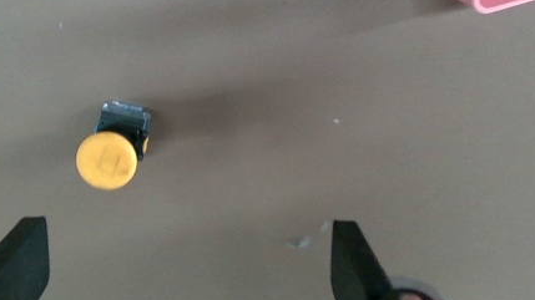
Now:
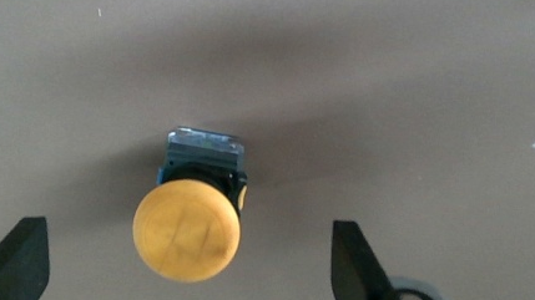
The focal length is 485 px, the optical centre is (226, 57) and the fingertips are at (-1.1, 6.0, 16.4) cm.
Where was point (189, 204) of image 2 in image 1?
[108, 145]
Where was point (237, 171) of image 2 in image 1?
[142, 129]
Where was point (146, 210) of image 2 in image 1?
[84, 149]
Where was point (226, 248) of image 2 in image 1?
[128, 170]
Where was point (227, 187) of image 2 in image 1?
[135, 138]
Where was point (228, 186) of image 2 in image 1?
[136, 138]
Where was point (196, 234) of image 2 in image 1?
[111, 162]
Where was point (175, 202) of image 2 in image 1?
[100, 144]
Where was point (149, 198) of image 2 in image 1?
[85, 142]
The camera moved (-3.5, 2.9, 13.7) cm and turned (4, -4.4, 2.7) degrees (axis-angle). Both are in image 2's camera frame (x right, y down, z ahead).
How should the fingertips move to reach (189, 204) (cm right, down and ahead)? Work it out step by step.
Match in image 1: (108, 145)
Lens distortion: small
Without the rotation = (108, 145) rotated by (-4, 4.4, -2.7) degrees = (150, 183)
Disparity in x = 150 − 189 = -39 px
Pixels from centre = 150 − 226 = -76 px
Depth = (focal length × move right − pixels from centre × move ahead) / disparity = (485 × (-3.5) − (-76) × 13.7) / (-39) = (-1697.5 − (-1041.2)) / (-39) = -656.3 / (-39) = 16.8 cm
Right of the camera = (x − centre x) × depth / focal length = (189 − 226) × 16.8 / 485 = -1.3 cm
Down from the camera = (y − centre y) × depth / focal length = (204 − 57) × 16.8 / 485 = 5.1 cm
From the fingertips = (right, down, depth) − fingertips = (-1.3, 5.1, 16.8) − (-1.1, 6.0, 16.4) = (-0.2, -0.9, 0.4) cm
If I closed now, would that point be between the fingertips? maybe
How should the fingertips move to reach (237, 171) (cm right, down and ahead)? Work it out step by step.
Match in image 1: (142, 129)
Lens distortion: small
Without the rotation = (142, 129) rotated by (-4, 4.4, -2.7) degrees = (183, 166)
Disparity in x = 183 − 237 = -54 px
Pixels from centre = 183 − 226 = -43 px
Depth = (focal length × move right − pixels from centre × move ahead) / disparity = (485 × (-3.5) − (-43) × 13.7) / (-54) = (-1697.5 − (-589.1)) / (-54) = -1108.4 / (-54) = 20.5 cm
Right of the camera = (x − centre x) × depth / focal length = (237 − 226) × 20.5 / 485 = 0.5 cm
Down from the camera = (y − centre y) × depth / focal length = (171 − 57) × 20.5 / 485 = 4.8 cm
From the fingertips = (right, down, depth) − fingertips = (0.5, 4.8, 20.5) − (-1.1, 6.0, 16.4) = (1.6, -1.2, 4.1) cm
If I closed now, would that point be between the fingertips? no
